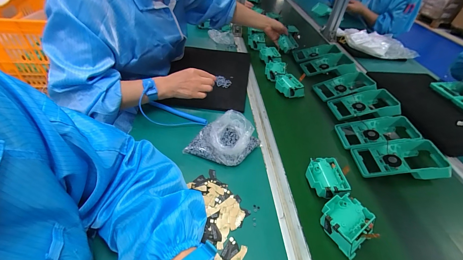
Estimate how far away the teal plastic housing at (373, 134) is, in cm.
55.1
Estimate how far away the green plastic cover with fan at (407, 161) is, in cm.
49.3
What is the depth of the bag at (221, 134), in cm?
49.2
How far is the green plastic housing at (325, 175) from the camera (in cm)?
43.9
